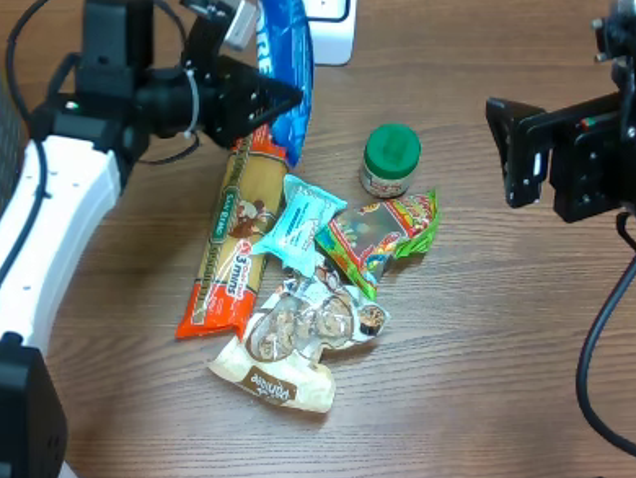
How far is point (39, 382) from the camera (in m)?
0.45
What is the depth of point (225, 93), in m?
0.66
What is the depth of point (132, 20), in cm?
60.3
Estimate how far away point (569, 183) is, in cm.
44.5
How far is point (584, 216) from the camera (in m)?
0.46
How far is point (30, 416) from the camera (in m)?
0.44
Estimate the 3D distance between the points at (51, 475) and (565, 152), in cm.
38.3
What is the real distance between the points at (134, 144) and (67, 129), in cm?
5.4
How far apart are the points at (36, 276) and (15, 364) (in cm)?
6.8
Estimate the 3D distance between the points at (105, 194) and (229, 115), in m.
0.16
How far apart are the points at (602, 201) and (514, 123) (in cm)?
7.6
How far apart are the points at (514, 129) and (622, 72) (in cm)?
13.5
